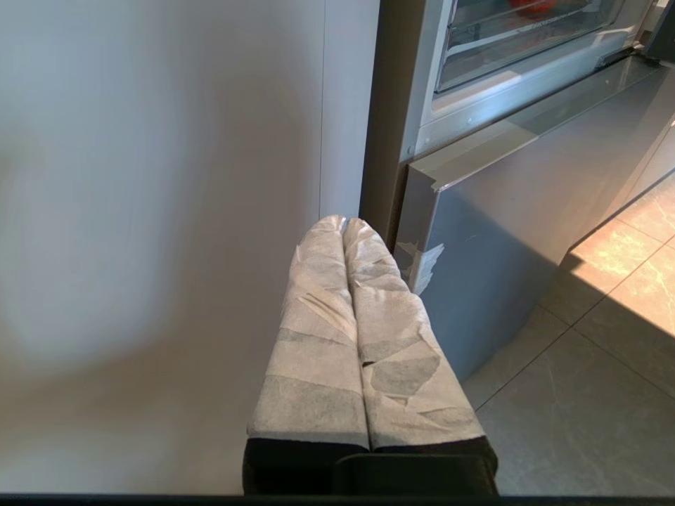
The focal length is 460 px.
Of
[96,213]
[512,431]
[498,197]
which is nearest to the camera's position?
[96,213]

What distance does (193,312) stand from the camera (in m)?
0.490

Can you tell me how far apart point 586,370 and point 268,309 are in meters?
1.058

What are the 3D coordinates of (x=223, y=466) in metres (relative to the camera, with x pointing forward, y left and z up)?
(0.786, 0.201, -0.375)

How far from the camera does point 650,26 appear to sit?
2.598 ft

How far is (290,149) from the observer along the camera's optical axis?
446 mm

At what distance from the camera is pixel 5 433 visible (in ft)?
1.371

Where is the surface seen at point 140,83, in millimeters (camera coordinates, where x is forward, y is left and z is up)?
(312, 138, 119)

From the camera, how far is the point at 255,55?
1.183 ft

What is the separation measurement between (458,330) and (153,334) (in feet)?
1.952

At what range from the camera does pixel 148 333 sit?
46.3 centimetres

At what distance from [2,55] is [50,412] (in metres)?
0.350

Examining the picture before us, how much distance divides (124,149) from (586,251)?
160.6 centimetres

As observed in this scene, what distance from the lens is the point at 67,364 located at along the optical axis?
0.416m

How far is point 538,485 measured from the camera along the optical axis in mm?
1057

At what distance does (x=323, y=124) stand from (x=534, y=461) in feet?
3.300

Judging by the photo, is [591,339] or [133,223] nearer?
[133,223]

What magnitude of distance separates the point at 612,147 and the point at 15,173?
0.930 metres

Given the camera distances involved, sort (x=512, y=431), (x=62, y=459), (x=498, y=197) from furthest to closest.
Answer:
(x=512, y=431) → (x=498, y=197) → (x=62, y=459)

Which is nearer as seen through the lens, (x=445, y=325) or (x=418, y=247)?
(x=418, y=247)

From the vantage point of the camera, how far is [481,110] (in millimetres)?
614

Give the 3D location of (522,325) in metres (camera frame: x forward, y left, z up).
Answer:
(1.303, -0.503, -0.200)

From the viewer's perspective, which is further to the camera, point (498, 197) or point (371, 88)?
point (498, 197)
